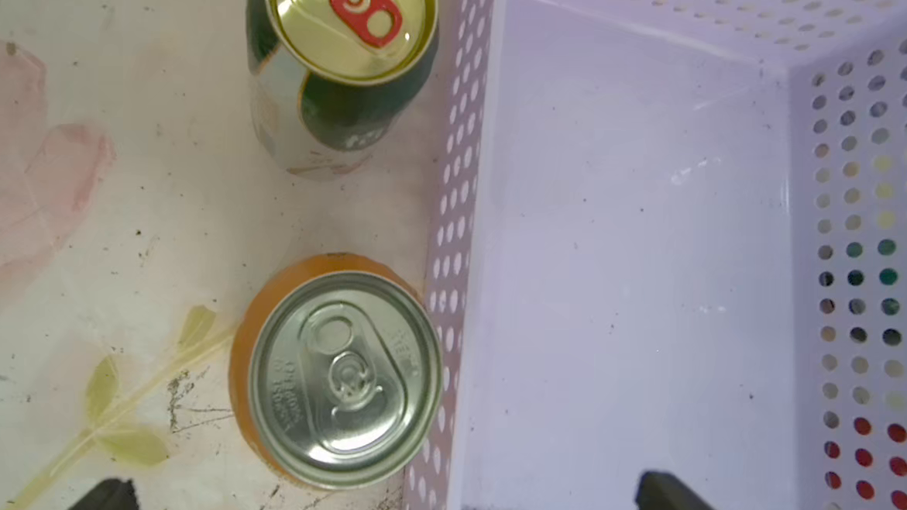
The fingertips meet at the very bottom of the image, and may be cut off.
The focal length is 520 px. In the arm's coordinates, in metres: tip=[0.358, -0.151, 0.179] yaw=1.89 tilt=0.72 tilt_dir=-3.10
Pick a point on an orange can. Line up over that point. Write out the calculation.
Orange can: at (346, 378)
Going straight down, the gripper lands at: (343, 450)
Error right in the picture ≈ 0.001 m
Error up in the picture ≈ 0.018 m
Picture right, in the arm's axes = (cos(yaw), sin(yaw)) = (cos(1.89), sin(1.89)) = (-0.314, 0.949)
Picture up, in the arm's axes = (-sin(yaw), cos(yaw)) = (-0.949, -0.314)
Move = error right × picture right + error up × picture up = 0.001 × (-0.314, 0.949) + 0.018 × (-0.949, -0.314) = (-0.017, -0.005) m
Target = tip + move = (0.358, -0.151) + (-0.017, -0.005) = (0.341, -0.156) m
Length of the move = √((-0.017)² + (-0.005)²) = 0.018 m
Lined up before moving (within 0.02 m)? 0.018 < 0.02, so yes
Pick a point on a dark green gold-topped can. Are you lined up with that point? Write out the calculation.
Dark green gold-topped can: at (346, 30)
Going straight down, the gripper lands at: (343, 450)
Error right in the picture ≈ -0.002 m
Error up in the picture ≈ 0.114 m
Picture right, in the arm's axes = (cos(yaw), sin(yaw)) = (cos(1.89), sin(1.89)) = (-0.314, 0.949)
Picture up, in the arm's axes = (-sin(yaw), cos(yaw)) = (-0.949, -0.314)
Move = error right × picture right + error up × picture up = -0.002 × (-0.314, 0.949) + 0.114 × (-0.949, -0.314) = (-0.108, -0.038) m
Target = tip + move = (0.358, -0.151) + (-0.108, -0.038) = (0.250, -0.189) m
Length of the move = √((-0.108)² + (-0.038)²) = 0.114 m
Lined up (within 0.02 m)? 0.114 ≥ 0.02, so no
